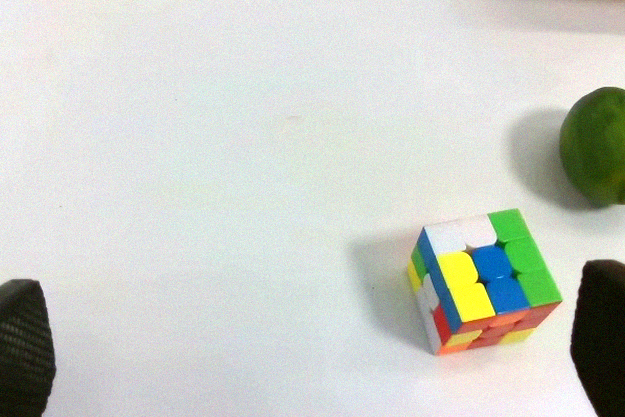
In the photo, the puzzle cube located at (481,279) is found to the right of the gripper.
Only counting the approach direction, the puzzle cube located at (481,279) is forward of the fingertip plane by 5.3 inches.
